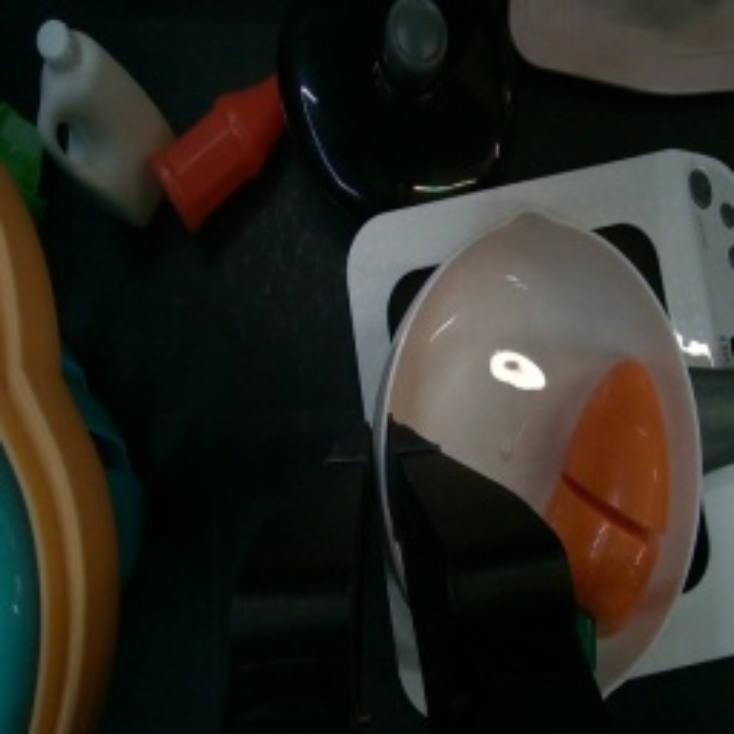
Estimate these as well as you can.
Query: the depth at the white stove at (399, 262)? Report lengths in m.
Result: Roughly 0.177 m from the viewpoint.
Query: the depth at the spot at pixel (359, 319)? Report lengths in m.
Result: Roughly 0.177 m from the viewpoint.
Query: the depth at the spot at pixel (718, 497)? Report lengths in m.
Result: Roughly 0.171 m from the viewpoint.
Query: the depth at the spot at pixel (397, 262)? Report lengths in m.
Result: Roughly 0.177 m from the viewpoint.
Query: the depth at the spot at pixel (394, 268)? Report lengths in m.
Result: Roughly 0.177 m from the viewpoint.
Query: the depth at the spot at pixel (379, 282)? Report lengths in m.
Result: Roughly 0.177 m from the viewpoint.
